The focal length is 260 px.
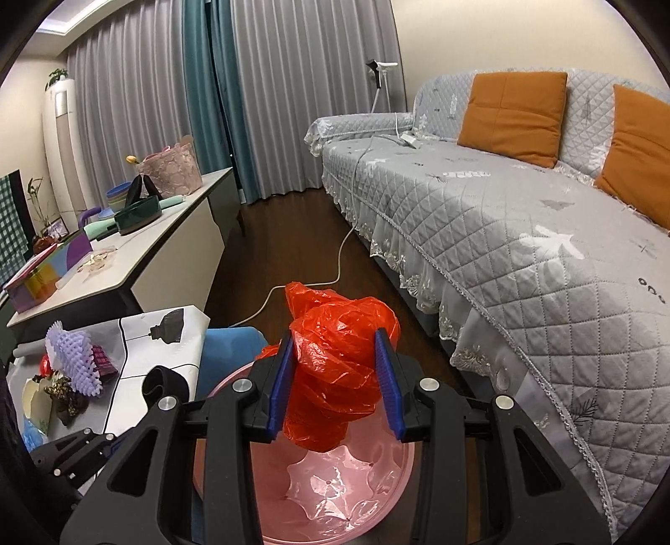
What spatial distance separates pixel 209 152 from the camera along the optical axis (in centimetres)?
171.3

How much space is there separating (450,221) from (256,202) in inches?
74.96

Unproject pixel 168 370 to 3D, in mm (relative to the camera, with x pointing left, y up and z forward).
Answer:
(130, -75, 161)

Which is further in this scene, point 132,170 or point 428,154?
point 132,170

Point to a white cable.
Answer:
[338,261]

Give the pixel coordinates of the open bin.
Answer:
[333, 486]

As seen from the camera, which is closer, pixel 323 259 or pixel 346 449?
pixel 346 449

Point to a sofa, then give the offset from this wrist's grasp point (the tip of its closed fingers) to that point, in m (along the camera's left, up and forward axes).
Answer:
(482,218), offset (-0.208, 0.116, 0.187)

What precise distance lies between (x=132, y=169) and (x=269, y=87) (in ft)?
4.458

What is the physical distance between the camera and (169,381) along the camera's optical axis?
15.3cm

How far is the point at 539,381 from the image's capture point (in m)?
0.221

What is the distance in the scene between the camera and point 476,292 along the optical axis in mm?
347

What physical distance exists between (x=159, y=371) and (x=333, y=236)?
3.733ft

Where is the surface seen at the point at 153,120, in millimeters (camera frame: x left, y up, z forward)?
(1496, 1271, 1430)

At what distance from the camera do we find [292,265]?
107.1cm

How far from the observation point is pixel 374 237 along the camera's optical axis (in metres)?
0.742

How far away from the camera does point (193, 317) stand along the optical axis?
311 millimetres

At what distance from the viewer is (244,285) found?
0.980 m

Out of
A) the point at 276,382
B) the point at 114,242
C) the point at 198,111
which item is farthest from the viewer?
the point at 198,111

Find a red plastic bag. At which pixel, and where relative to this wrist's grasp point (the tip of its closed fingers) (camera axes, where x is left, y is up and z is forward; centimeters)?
(339,369), offset (-0.1, -0.6, -1.8)

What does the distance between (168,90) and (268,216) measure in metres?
1.446
